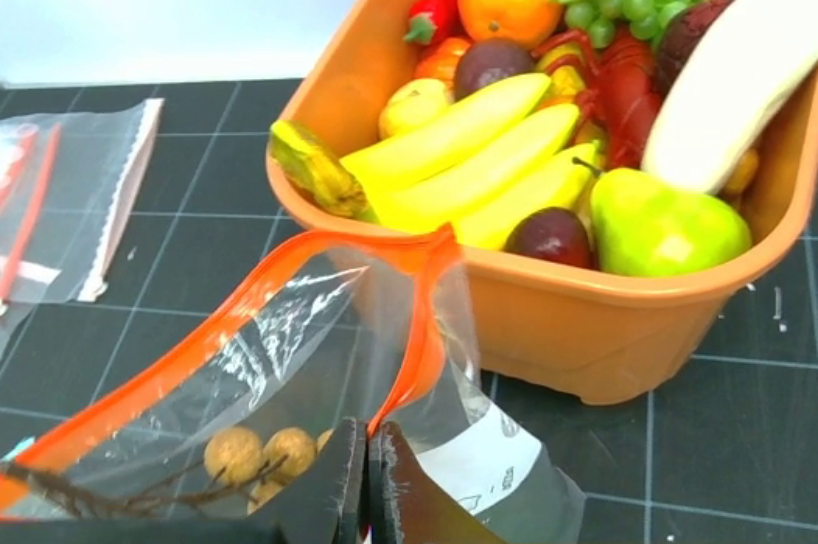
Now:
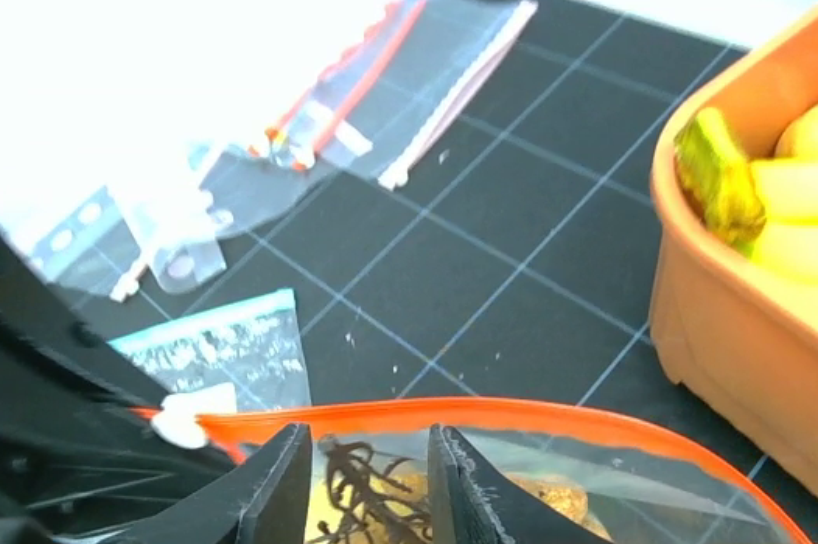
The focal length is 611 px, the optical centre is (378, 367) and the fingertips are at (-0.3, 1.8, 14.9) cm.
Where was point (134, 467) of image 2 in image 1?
out of view
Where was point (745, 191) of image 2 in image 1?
[332, 170]
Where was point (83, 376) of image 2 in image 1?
out of view
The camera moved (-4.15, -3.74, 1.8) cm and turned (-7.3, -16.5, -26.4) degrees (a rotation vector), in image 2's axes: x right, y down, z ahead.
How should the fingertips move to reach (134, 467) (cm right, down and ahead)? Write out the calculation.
Match in image 1: out of view, so can't triangulate
Depth ≈ 18.2 cm
Right of the camera = (x − centre x) × depth / focal length = (134 − 378) × 18.2 / 611 = -7.3 cm
Down from the camera = (y − centre y) × depth / focal length = (467 − 367) × 18.2 / 611 = 3.0 cm
Offset = (right, down, depth) − fingertips = (-7.3, 3.0, 18.2) − (-0.3, 1.8, 14.9) = (-7.0, 1.2, 3.3) cm
If I closed now, would that point be between the fingertips? no
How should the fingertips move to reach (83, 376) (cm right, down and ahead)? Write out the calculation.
Match in image 1: out of view, so can't triangulate
Depth ≈ 17.4 cm
Right of the camera = (x − centre x) × depth / focal length = (83 − 378) × 17.4 / 611 = -8.4 cm
Down from the camera = (y − centre y) × depth / focal length = (376 − 367) × 17.4 / 611 = 0.3 cm
Offset = (right, down, depth) − fingertips = (-8.4, 0.3, 17.4) − (-0.3, 1.8, 14.9) = (-8.1, -1.5, 2.5) cm
If I closed now, would that point be between the fingertips? no
